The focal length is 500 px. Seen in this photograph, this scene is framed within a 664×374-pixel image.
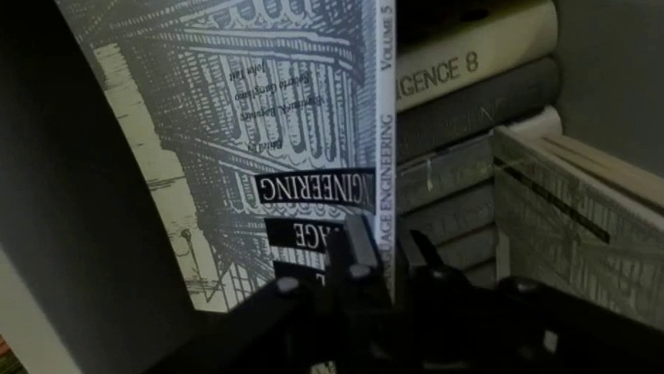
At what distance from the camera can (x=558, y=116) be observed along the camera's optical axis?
398 mm

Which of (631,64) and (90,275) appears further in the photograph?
(631,64)

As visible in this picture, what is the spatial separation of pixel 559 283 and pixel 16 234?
0.337 metres

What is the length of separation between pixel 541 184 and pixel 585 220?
0.136ft

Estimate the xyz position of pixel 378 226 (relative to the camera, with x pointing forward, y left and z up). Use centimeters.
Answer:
(15.3, -1.4, -1.2)

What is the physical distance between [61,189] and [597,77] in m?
0.346

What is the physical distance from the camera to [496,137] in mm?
386

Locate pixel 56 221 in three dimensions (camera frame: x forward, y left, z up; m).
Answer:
(0.248, 0.146, -0.018)

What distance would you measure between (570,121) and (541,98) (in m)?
0.027

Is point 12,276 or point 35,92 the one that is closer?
point 12,276

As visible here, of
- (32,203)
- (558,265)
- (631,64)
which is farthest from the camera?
(558,265)

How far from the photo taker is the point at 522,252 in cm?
39.9

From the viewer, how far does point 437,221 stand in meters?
0.412

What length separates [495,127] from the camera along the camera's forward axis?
39.0 cm

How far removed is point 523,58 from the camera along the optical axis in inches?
14.93

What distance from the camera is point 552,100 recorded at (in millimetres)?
397

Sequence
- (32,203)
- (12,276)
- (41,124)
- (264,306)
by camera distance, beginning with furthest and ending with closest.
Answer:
(41,124)
(32,203)
(12,276)
(264,306)

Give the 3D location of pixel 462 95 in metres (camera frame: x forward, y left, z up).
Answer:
(0.376, -0.094, 0.067)

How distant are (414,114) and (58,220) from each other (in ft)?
0.813

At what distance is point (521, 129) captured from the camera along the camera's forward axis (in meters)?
0.393

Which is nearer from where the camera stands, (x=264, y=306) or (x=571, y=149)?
(x=264, y=306)

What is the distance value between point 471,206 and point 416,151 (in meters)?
0.073

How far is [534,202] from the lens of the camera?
0.361 metres
